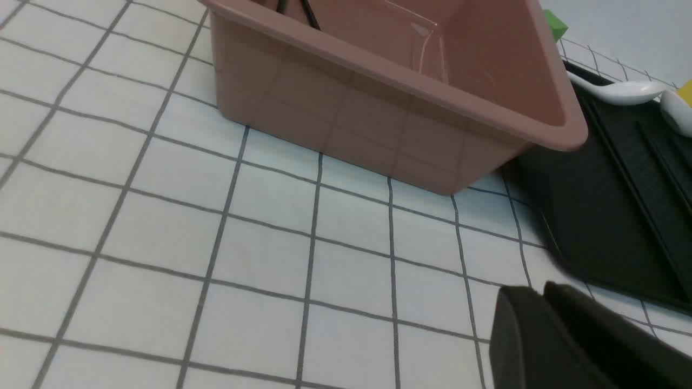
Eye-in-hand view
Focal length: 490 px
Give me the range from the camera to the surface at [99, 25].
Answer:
11.7 inches
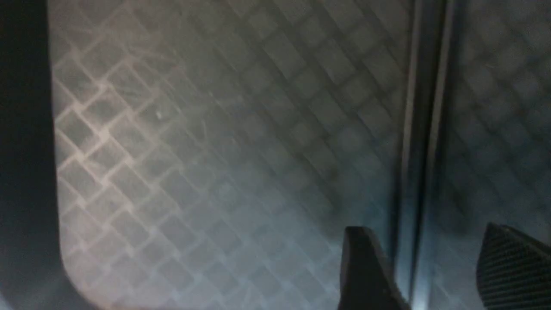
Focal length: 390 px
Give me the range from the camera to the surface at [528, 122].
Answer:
4.9 inches
